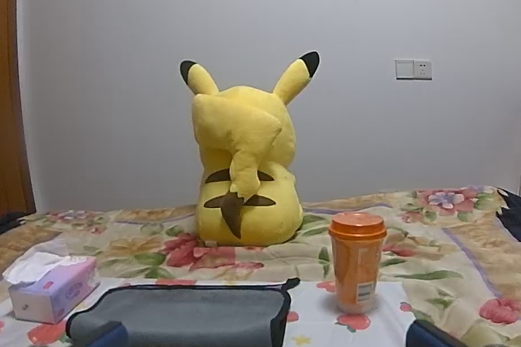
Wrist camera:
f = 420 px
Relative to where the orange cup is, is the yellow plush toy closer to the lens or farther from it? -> farther
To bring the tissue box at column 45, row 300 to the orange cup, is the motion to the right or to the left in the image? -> right
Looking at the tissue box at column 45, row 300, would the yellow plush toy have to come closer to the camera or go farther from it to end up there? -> closer
